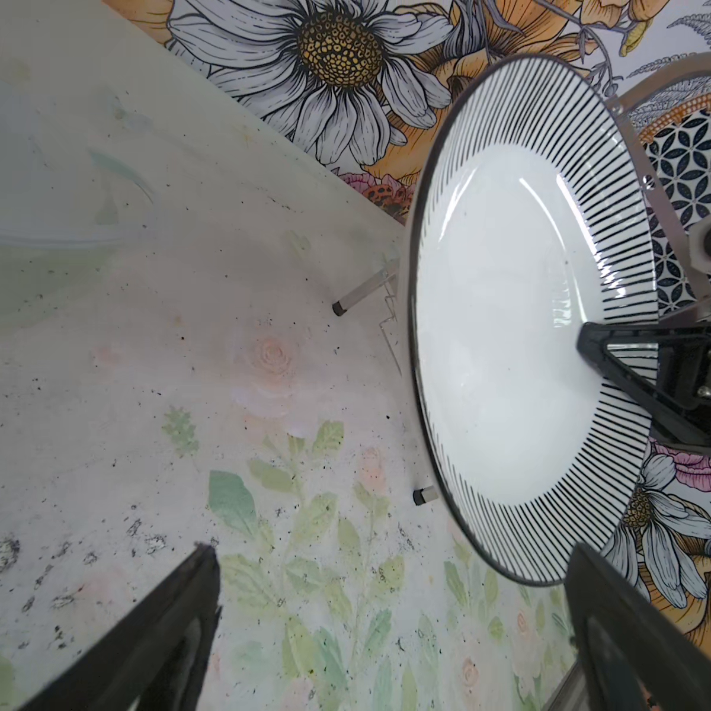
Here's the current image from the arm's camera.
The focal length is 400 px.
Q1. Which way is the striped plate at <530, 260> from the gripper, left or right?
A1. Right.

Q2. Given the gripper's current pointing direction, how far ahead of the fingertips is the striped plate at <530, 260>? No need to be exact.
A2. Approximately 15 cm.

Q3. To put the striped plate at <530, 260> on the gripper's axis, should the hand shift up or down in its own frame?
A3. Up.

